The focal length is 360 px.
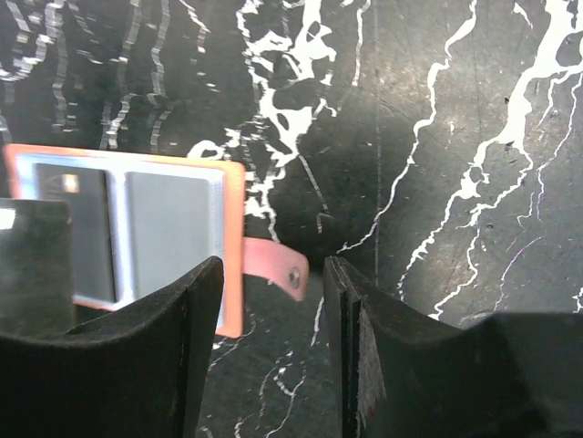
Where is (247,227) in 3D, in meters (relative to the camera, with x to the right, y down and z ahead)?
(-0.025, 0.003, 0.199)

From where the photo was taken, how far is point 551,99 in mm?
148

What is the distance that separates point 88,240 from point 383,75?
197 millimetres

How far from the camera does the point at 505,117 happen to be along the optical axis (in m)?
0.153

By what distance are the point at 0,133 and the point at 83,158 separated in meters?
0.070

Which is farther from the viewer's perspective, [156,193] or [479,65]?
[156,193]

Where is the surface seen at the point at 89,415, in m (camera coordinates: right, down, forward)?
(-0.030, 0.029, 0.053)

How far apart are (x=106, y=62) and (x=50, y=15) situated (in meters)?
0.042

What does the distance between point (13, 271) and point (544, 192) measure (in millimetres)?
253

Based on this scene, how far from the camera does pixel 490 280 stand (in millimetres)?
172

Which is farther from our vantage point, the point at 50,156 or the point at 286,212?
the point at 50,156

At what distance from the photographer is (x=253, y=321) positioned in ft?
0.700

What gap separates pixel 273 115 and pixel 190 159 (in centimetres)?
5.3

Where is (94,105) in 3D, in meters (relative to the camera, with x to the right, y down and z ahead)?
(-0.115, -0.068, 0.206)

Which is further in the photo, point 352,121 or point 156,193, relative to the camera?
point 156,193

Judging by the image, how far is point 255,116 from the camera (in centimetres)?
18.2

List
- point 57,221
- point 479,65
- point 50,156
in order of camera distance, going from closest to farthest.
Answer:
point 479,65
point 57,221
point 50,156

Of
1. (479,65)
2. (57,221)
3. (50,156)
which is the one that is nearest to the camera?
(479,65)

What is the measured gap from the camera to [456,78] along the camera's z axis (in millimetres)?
155

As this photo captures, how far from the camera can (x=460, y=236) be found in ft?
0.559

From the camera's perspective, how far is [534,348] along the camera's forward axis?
0.114 ft

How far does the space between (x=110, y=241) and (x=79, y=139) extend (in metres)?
0.064

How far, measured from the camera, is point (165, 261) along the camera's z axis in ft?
0.686
